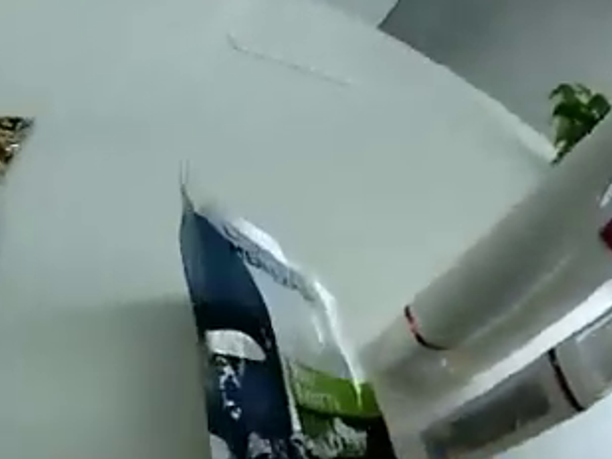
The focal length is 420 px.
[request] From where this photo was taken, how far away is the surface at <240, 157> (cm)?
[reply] approx. 27.3 centimetres
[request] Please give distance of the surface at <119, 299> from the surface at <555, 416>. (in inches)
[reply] approx. 7.1 inches
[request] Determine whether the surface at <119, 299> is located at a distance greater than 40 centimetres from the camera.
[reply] no
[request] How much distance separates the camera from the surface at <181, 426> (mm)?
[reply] approx. 134 millimetres
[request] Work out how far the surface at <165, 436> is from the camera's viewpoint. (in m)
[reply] approx. 0.128 metres
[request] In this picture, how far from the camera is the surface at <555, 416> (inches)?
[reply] approx. 4.9 inches
